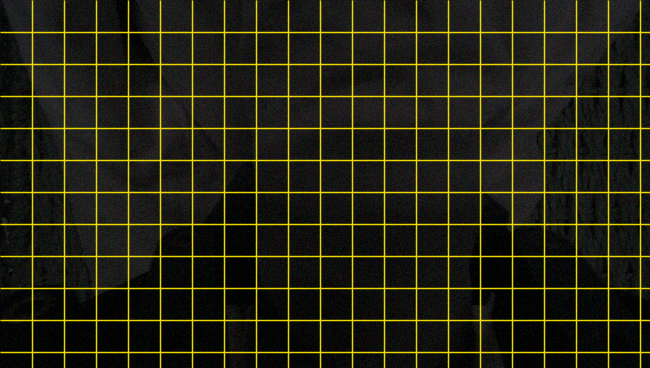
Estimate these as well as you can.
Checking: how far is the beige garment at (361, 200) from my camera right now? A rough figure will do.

about 3 inches

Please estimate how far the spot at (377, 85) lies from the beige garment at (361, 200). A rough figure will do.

about 1 inch

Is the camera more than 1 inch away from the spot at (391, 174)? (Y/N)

Y

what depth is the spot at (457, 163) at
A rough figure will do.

about 3 inches

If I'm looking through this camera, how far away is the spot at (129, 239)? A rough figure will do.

about 4 inches

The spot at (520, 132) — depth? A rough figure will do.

about 4 inches

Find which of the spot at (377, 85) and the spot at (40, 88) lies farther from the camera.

the spot at (40, 88)

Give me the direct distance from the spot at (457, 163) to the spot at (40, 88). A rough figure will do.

about 5 inches

